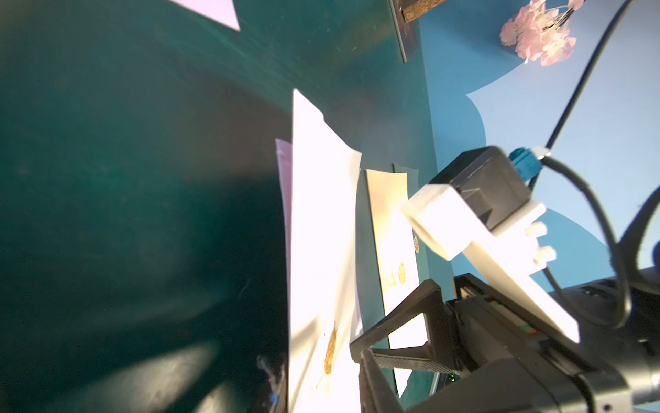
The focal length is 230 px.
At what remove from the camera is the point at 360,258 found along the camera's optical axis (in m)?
0.199

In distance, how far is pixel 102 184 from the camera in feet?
0.226

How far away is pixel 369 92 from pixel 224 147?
0.199 m

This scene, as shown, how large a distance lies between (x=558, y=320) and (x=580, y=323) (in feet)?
0.072

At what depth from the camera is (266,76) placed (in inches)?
4.95

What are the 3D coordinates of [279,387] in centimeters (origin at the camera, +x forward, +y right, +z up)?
(7.3, -1.4, -4.8)

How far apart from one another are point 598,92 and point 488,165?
587 mm

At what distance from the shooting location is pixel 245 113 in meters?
0.113

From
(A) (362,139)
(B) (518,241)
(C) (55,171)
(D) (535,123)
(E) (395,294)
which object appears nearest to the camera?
(C) (55,171)

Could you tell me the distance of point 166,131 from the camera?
0.275 feet

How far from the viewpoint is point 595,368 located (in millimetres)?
90

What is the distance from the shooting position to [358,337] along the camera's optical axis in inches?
7.22

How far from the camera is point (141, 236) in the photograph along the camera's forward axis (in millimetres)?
76

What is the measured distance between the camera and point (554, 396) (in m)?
0.086

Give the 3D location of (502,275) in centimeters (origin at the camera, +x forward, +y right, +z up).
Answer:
(10.8, 8.3, -2.2)

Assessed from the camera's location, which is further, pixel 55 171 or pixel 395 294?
pixel 395 294

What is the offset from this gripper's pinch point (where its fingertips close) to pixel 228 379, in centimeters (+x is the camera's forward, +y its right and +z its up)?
(0.1, -4.0, -0.9)

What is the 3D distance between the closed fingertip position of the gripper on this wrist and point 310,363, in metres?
0.042

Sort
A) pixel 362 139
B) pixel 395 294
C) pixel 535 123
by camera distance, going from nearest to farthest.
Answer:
1. pixel 362 139
2. pixel 395 294
3. pixel 535 123

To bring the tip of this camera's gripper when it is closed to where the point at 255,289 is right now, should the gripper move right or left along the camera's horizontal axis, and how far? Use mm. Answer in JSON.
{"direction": "left", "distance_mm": 33}

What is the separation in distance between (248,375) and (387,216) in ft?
0.648

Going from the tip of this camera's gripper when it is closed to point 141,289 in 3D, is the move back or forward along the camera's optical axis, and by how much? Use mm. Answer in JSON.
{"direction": "back", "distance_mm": 21}

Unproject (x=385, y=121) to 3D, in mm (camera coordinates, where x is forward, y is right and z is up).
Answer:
(280, 73, 117)

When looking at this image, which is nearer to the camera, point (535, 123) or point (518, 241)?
point (518, 241)

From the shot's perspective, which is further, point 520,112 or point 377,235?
point 520,112

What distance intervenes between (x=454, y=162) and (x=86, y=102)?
150 millimetres

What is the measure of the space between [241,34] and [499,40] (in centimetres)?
61.0
